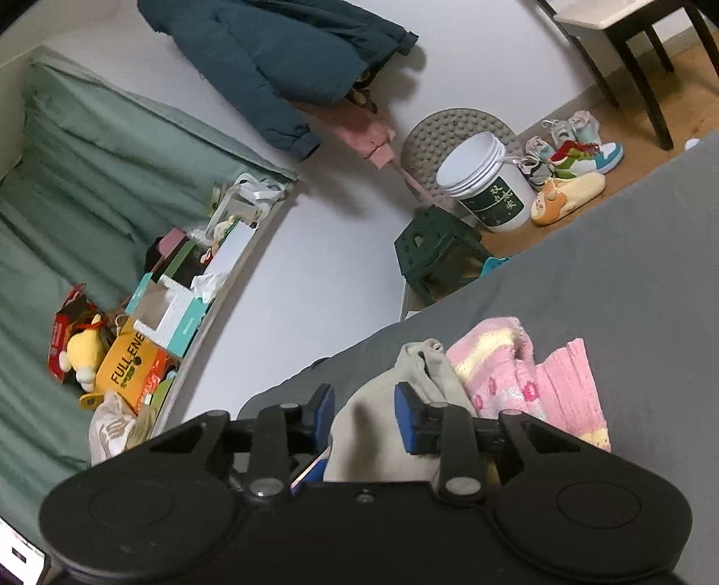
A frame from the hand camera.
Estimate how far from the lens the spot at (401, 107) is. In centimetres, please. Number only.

114.7

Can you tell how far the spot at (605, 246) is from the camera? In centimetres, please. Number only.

17.2

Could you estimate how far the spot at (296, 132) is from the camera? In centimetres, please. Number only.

76.6

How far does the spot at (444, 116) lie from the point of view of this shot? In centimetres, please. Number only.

114.1

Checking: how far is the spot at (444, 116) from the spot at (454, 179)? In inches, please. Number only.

14.4

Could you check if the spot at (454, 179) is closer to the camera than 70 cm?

no

